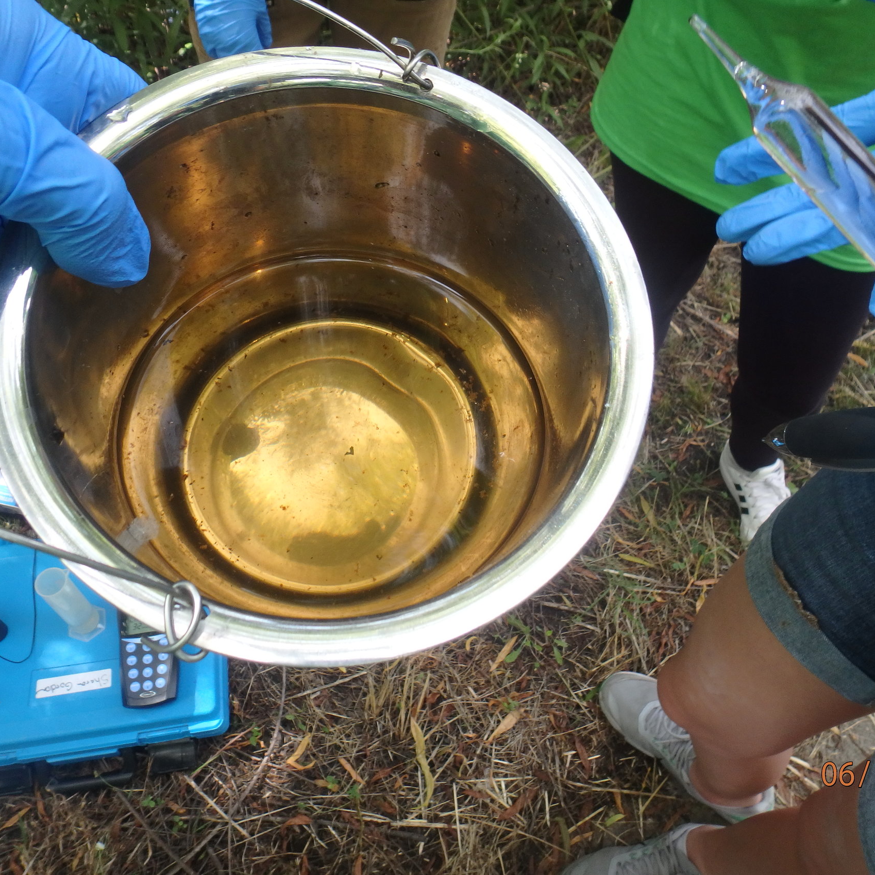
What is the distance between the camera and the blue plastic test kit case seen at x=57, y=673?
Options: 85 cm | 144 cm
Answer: 85 cm
